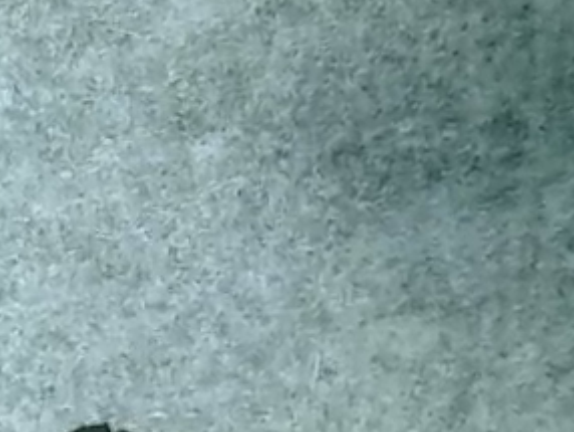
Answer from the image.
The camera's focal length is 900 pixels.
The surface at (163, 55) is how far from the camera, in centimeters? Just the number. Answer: 19.3
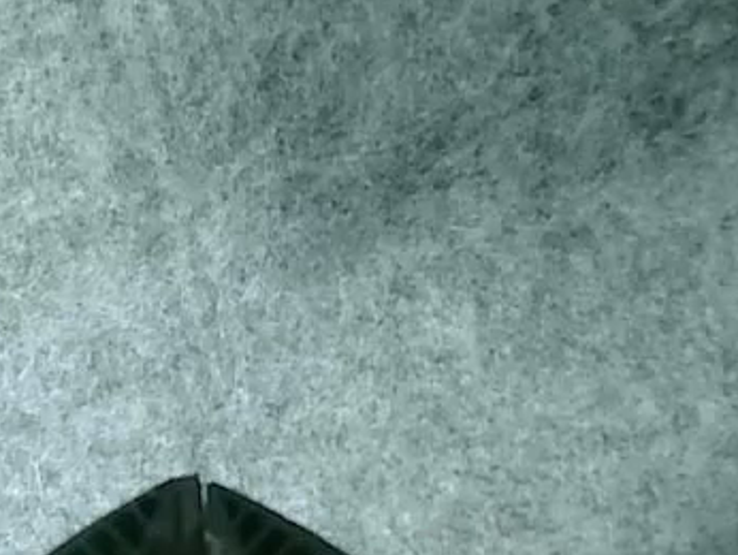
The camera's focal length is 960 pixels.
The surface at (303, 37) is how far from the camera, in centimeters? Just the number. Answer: 15.7
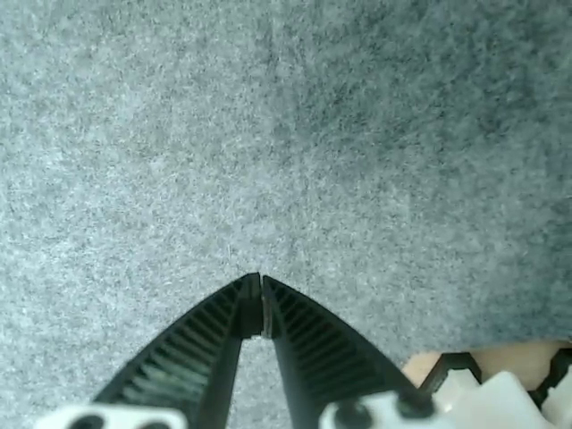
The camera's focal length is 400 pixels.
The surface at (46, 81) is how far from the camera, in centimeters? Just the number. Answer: 17.9
